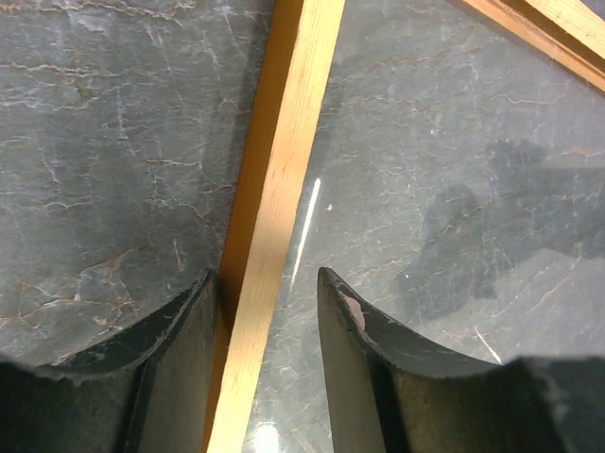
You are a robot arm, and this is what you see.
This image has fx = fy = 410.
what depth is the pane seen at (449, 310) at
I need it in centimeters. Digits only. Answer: 23.3
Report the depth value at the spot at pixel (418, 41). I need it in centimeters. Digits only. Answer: 17.7
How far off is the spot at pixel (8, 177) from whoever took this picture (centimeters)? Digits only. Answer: 10.9
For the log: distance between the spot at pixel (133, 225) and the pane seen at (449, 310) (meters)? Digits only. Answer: 0.178
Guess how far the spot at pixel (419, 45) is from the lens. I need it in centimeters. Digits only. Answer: 17.8
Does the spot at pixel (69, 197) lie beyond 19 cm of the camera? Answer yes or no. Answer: no
